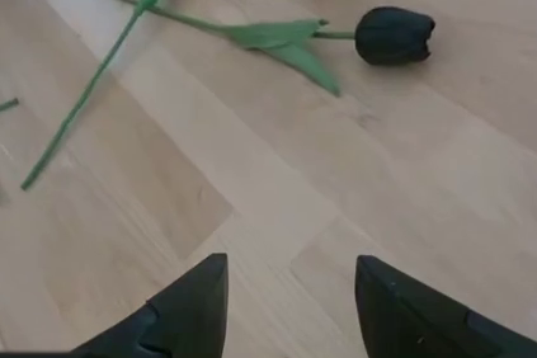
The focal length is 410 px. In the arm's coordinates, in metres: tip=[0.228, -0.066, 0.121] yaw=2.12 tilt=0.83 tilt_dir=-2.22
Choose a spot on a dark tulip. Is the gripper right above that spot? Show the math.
Dark tulip: at (394, 31)
Spot straight below the gripper: (364, 318)
Gap right in the image ~ 0.036 m
Gap up in the image ~ 0.160 m
Image right, in the arm's axes = (cos(yaw), sin(yaw)) = (cos(2.12), sin(2.12)) = (-0.522, 0.853)
Image up, in the arm's axes = (-sin(yaw), cos(yaw)) = (-0.853, -0.522)
Move = gap right * image right + gap up * image up = 0.036 * (-0.522, 0.853) + 0.160 * (-0.853, -0.522) = (-0.155, -0.053) m
New position = tip + move = (0.228, -0.066) + (-0.155, -0.053) = (0.073, -0.119) m
Length of the move = sqrt((-0.155)**2 + (-0.053)**2) = 0.164 m
Lined up (within 0.02 m)? 0.164 >= 0.02, so no
